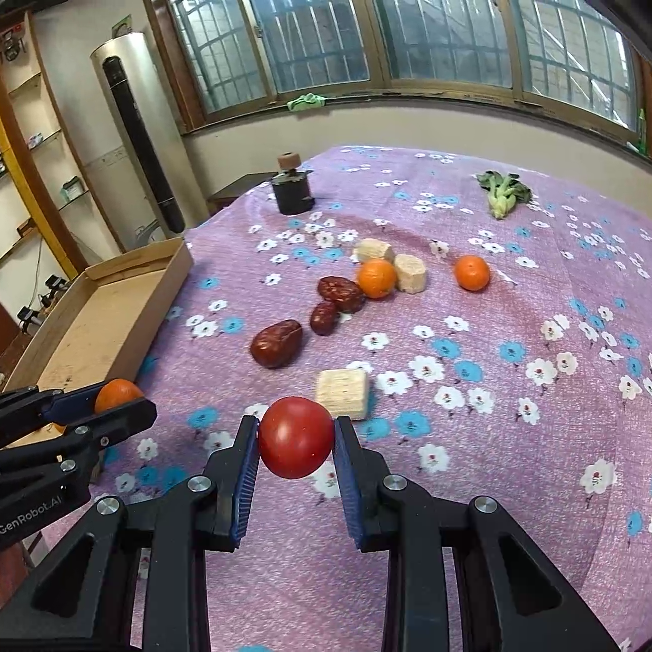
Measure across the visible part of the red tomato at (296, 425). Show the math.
Actual size ≈ 3.2 cm
Edges: (296, 396), (296, 478)
Size in the image = 478 - 396 = 82 px
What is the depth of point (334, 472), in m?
0.18
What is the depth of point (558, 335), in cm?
17.2
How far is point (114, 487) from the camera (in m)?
0.19
